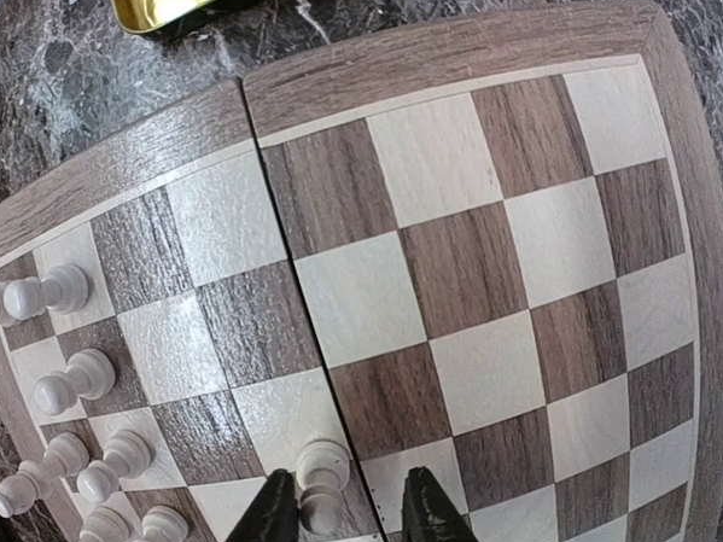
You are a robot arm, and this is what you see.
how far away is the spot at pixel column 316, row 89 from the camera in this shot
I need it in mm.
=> 103
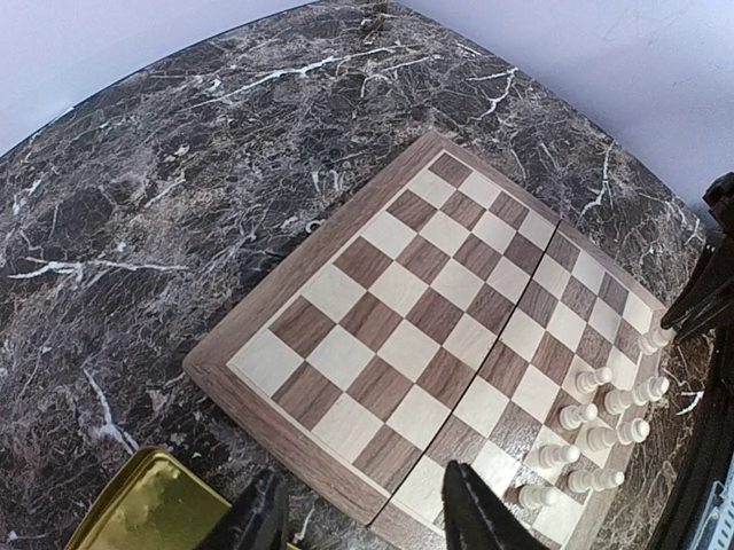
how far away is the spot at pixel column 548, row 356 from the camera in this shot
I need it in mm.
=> 249
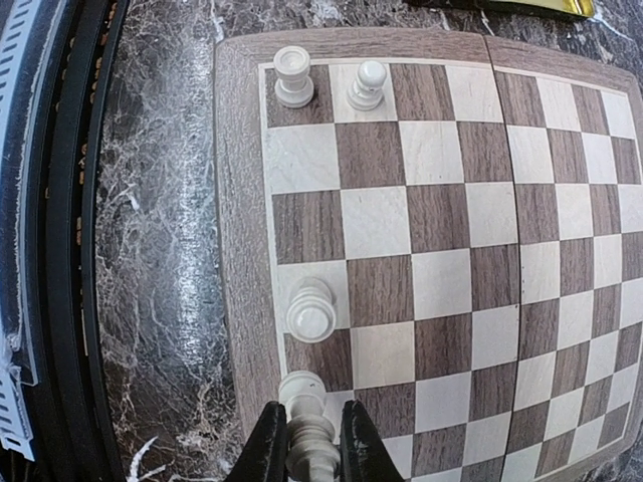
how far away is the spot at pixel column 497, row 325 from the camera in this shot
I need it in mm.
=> 150
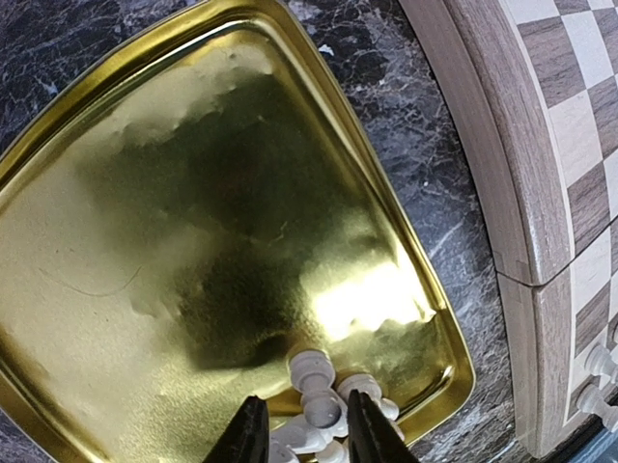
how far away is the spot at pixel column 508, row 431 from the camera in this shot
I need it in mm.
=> 153
